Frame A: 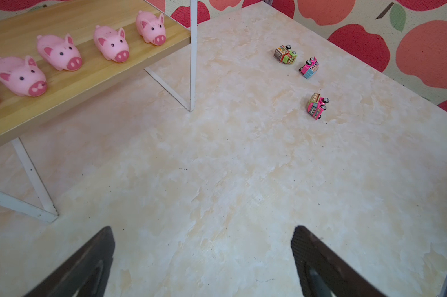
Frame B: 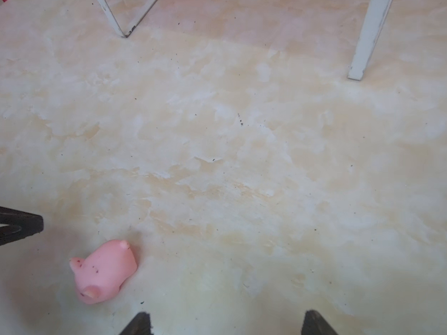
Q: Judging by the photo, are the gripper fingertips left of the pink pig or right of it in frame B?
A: right
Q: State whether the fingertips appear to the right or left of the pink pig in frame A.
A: right
